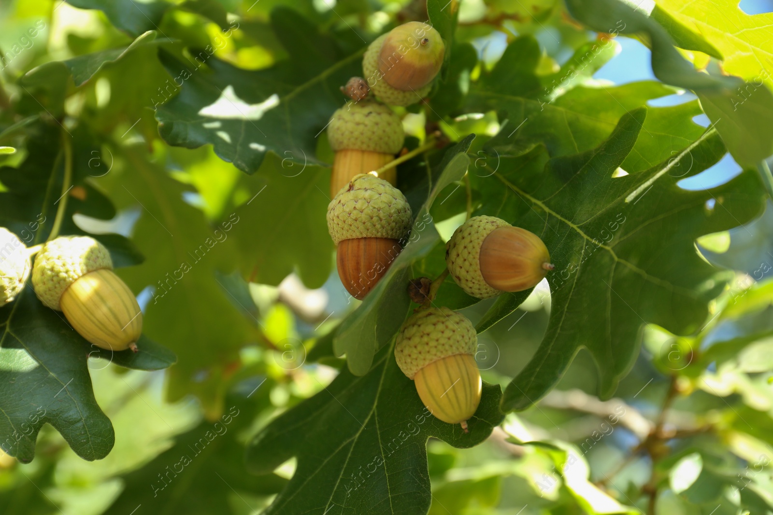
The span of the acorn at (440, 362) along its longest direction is 2.9 cm.
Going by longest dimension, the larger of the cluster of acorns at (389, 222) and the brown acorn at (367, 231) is the cluster of acorns.
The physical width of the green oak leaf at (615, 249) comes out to 7.8 cm.
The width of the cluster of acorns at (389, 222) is 4.4 cm.
